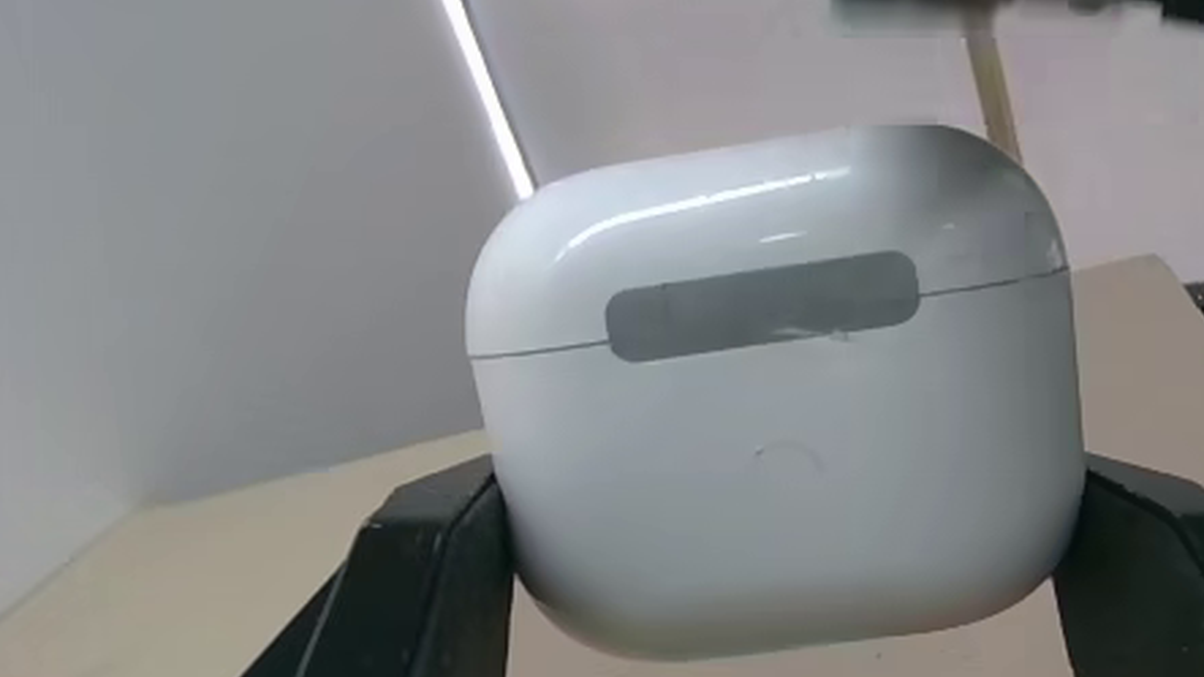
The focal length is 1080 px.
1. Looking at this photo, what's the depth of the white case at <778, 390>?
Somewhere near 8.5 centimetres.
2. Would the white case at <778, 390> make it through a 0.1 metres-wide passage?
yes
